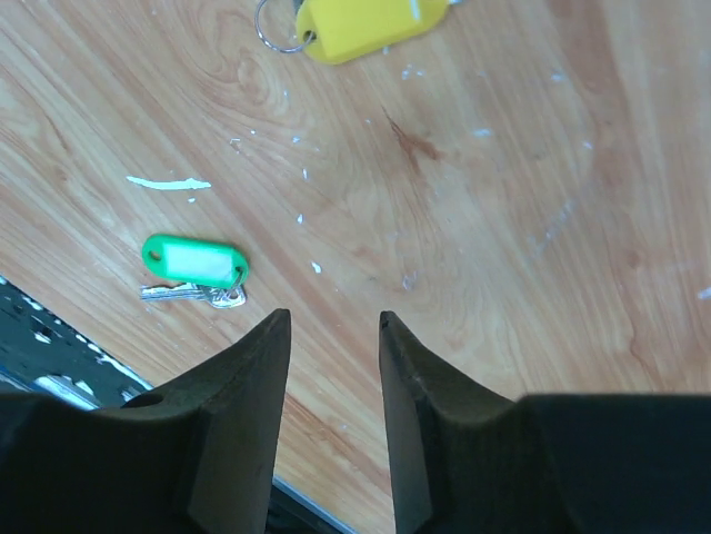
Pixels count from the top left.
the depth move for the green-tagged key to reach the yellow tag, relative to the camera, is closer
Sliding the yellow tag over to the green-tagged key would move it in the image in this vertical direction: down.
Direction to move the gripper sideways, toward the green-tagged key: left.
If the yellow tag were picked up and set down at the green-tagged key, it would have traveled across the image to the left.
